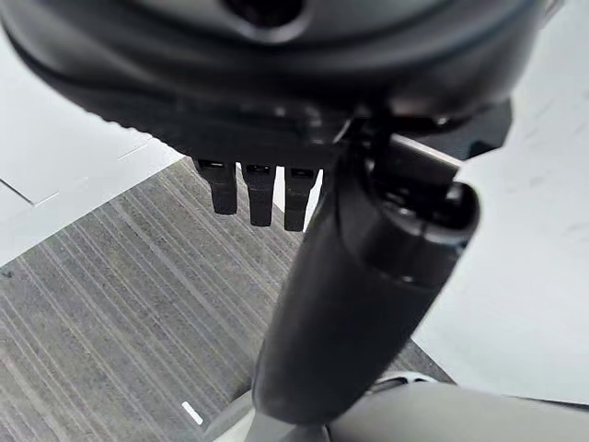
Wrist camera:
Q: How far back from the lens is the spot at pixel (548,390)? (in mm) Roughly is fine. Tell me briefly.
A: 457 mm or so.
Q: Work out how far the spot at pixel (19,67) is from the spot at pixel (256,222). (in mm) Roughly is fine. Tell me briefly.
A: Estimated: 447 mm.
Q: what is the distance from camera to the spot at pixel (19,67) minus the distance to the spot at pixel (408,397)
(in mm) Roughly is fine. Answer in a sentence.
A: That's about 249 mm.
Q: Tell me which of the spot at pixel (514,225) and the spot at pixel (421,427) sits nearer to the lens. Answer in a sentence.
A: The spot at pixel (421,427) is the nearer one.
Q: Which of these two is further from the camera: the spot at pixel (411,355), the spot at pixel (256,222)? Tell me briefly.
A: the spot at pixel (411,355)
